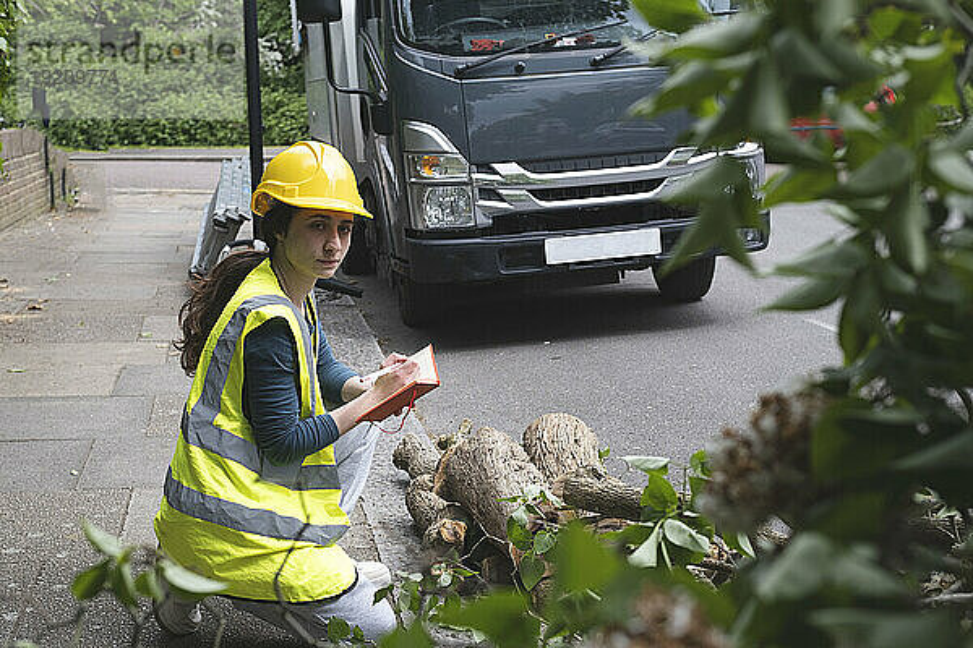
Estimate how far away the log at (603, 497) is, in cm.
334.7
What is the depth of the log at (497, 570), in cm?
360.4
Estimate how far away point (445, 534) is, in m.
3.746
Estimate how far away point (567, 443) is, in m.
4.270
